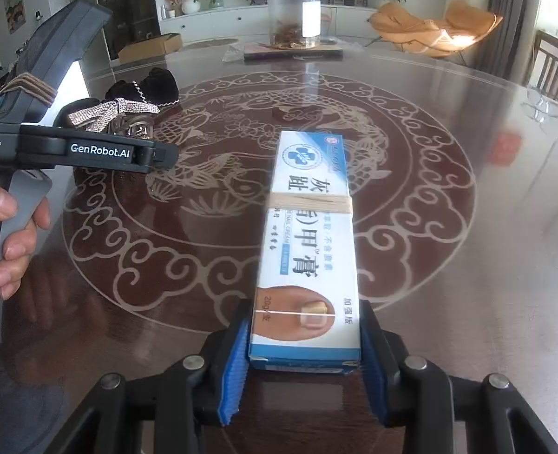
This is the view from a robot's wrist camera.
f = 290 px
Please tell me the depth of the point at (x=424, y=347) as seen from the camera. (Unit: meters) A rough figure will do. 0.11 meters
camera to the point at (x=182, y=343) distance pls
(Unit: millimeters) 123 millimeters
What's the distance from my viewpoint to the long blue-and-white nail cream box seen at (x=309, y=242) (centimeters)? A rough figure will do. 12 centimeters
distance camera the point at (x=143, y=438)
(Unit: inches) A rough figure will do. 4 inches
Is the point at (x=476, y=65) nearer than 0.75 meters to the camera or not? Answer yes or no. no
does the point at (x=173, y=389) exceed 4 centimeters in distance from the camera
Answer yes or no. yes
